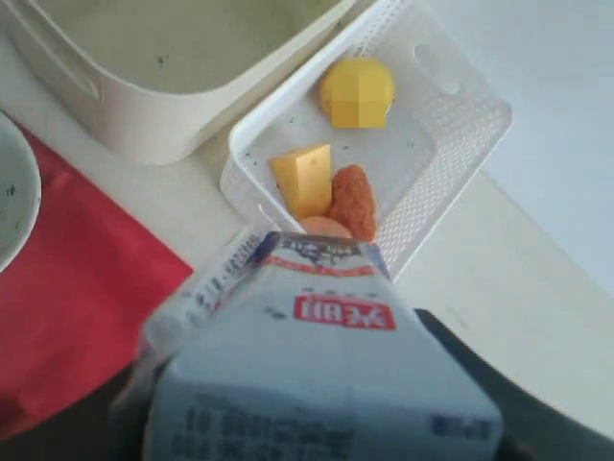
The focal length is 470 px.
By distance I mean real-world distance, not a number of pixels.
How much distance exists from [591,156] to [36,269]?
1.413 feet

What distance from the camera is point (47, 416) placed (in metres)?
0.305

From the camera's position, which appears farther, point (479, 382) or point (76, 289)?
point (76, 289)

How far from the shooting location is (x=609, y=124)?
1.191ft

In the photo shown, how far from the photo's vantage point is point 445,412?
2.43 inches

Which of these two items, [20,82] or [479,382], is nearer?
[479,382]

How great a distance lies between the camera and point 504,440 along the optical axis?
0.065m

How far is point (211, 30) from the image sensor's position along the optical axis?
40.8 cm

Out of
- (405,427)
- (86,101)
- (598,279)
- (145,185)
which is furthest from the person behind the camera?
(598,279)

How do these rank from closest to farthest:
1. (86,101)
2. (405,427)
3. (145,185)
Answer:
(405,427) < (86,101) < (145,185)

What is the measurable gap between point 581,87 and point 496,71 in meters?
0.064

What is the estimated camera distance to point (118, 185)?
356 millimetres

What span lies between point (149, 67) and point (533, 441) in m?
0.382

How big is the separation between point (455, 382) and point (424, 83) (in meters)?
0.399

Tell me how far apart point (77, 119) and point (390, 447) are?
358 mm

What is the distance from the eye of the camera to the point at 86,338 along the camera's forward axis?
1.056ft

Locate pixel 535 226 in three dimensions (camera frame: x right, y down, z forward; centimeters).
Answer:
(23.9, 1.5, 49.4)

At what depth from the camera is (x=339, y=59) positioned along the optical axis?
0.404 meters

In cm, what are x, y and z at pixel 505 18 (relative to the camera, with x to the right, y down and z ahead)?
(14.8, -14.3, 35.4)

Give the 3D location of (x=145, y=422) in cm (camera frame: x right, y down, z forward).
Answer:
(-2.3, 3.0, 6.9)

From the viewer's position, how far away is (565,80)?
36.0 cm

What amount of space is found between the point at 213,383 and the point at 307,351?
0.014m

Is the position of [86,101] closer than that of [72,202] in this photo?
Yes
